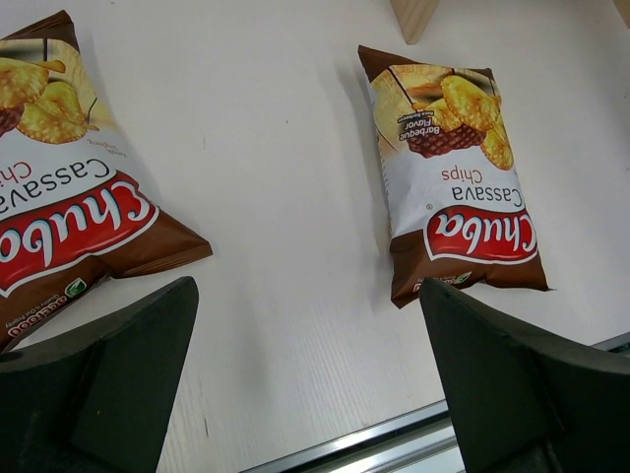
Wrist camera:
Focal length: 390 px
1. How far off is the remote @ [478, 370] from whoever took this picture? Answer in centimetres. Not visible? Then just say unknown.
unknown
